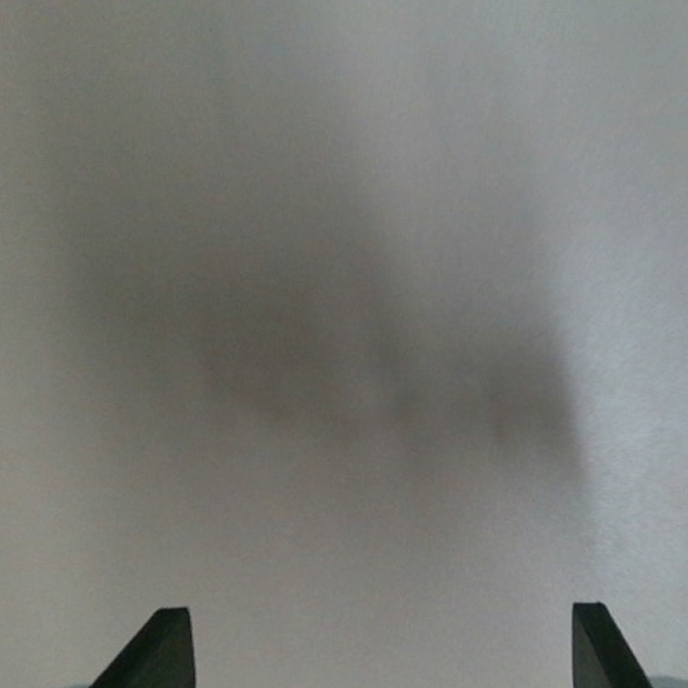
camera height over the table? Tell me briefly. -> It's 285 millimeters up.
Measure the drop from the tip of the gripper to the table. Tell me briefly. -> I'd estimate 126 millimeters.
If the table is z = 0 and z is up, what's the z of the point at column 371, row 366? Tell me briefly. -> It's 0 millimeters up.
